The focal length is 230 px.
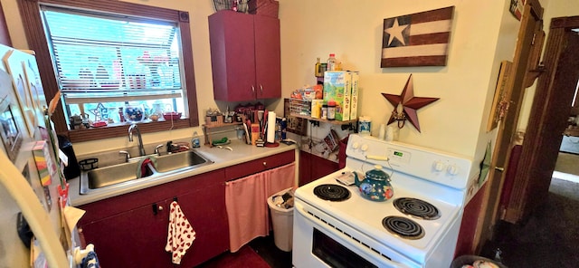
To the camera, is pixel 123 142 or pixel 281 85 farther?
pixel 281 85

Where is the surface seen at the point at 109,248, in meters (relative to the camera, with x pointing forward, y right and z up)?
(1.37, -1.05, -0.67)

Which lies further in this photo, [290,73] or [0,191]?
[290,73]

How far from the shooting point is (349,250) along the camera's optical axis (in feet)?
3.60

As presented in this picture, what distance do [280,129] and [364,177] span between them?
3.38 ft

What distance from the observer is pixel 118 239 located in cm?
139

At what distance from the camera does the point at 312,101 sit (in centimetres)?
164

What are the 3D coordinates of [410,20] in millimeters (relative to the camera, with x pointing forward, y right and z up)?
(1262, 650, 611)

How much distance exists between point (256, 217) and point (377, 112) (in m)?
1.30

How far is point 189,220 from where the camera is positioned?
1636 millimetres

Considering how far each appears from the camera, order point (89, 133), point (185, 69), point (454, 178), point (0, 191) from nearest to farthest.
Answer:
1. point (0, 191)
2. point (454, 178)
3. point (89, 133)
4. point (185, 69)

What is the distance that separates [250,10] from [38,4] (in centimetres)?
136

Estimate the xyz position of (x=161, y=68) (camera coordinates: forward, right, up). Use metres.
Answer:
(1.98, -1.08, 0.55)

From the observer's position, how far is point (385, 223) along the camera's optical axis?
1051 mm

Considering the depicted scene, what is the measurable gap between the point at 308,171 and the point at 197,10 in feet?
5.53

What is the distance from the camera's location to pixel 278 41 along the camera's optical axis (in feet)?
7.09

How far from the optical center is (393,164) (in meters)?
1.40

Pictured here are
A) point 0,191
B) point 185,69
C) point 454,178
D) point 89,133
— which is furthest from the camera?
point 185,69

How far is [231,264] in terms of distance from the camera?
188 centimetres

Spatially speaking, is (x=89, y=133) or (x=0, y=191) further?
(x=89, y=133)

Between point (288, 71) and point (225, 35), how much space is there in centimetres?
62

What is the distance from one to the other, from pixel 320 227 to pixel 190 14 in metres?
1.90

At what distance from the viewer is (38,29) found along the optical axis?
1408 mm
